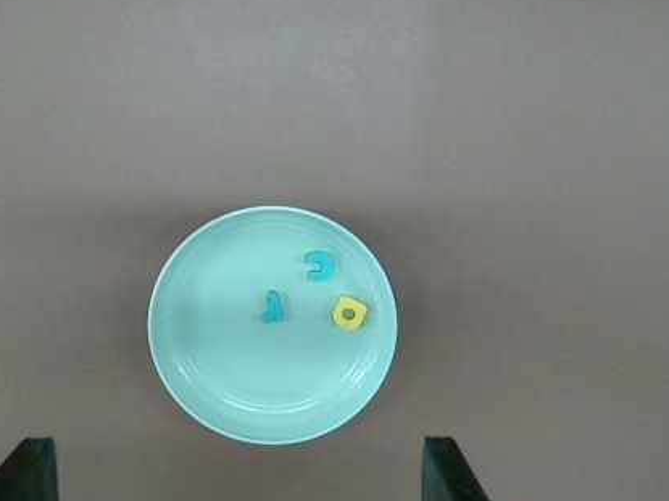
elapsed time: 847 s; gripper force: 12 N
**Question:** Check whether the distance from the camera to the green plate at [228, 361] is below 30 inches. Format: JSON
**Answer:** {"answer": true}

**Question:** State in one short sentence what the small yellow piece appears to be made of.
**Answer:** It appears to be made of foam or plastic.

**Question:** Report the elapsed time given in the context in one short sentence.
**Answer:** The elapsed time is 847 s.

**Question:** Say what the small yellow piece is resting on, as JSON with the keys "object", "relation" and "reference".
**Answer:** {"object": "small yellow piece", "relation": "on", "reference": "light teal plate"}

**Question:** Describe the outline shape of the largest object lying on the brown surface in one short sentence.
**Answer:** It is round.

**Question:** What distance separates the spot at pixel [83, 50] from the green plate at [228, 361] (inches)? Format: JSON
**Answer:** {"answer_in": 10.8}

